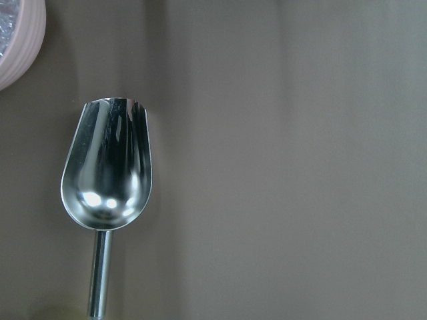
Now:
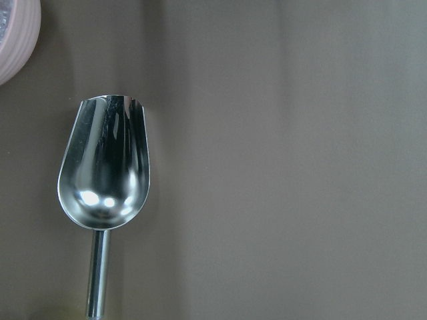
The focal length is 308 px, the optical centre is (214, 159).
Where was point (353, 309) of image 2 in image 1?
[353, 310]
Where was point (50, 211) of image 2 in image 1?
[52, 212]
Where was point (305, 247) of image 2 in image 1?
[304, 249]
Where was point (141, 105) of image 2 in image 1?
[144, 108]
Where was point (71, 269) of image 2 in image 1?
[73, 269]
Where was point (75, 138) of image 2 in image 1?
[78, 140]
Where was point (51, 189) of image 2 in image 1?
[54, 190]
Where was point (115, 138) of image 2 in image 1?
[118, 140]
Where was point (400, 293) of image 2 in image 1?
[399, 295]
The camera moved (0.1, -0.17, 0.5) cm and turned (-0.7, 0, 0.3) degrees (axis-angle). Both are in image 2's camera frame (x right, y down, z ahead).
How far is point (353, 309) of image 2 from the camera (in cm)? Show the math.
Match in image 1: (353, 310)
Lens distortion: small
Without the rotation = (353, 310) rotated by (0.7, 0, -0.3) degrees = (353, 305)
Shift in y = 305 − 309 = -4 px, too small to triangulate
Depth ≈ 37.4 cm
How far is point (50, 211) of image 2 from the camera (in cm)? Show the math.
Match in image 1: (52, 212)
Lens distortion: small
Without the rotation = (52, 212) rotated by (0.7, 0, -0.3) degrees = (53, 209)
Shift in x = 53 − 50 = 3 px, too small to triangulate
Depth ≈ 37.3 cm
